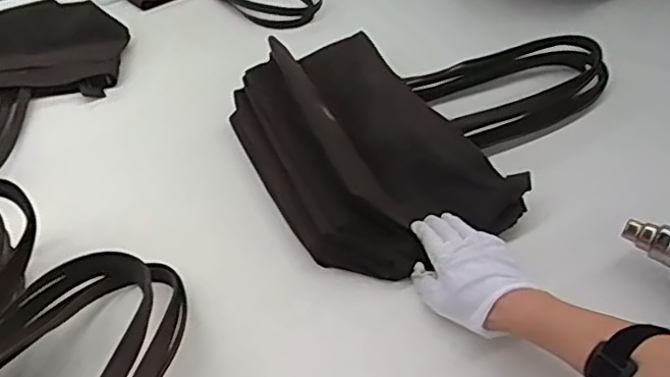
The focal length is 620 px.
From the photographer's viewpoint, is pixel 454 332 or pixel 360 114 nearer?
pixel 454 332

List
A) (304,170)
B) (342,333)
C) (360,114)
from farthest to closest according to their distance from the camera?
(360,114), (304,170), (342,333)

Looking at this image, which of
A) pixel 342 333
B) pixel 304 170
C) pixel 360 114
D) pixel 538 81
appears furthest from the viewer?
pixel 538 81

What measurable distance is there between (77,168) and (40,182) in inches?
2.06

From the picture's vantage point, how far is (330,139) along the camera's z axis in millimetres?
669

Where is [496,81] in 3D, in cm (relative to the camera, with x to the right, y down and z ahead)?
(22.2, -14.8, 84.7)

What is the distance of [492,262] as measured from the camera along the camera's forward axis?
581 mm

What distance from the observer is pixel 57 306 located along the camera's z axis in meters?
0.581

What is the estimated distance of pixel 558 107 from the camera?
79.1 cm

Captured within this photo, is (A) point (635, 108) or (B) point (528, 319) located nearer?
(B) point (528, 319)

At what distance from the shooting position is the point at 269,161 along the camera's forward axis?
0.722 metres

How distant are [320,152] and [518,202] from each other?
0.713ft

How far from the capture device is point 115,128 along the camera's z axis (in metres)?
0.889

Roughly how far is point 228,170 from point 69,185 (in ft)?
0.716

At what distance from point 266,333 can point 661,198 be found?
0.565 m

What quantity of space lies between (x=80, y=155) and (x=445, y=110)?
0.512 metres

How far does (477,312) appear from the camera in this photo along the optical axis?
0.547 m

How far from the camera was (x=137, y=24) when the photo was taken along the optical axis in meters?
1.075

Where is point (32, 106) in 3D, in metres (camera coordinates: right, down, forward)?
(-0.450, -0.122, 0.914)

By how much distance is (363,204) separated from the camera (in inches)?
23.96

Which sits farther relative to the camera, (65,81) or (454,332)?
(65,81)

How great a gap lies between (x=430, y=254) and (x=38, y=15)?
0.796m

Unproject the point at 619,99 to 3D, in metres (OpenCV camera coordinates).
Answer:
(0.377, -0.118, 0.815)
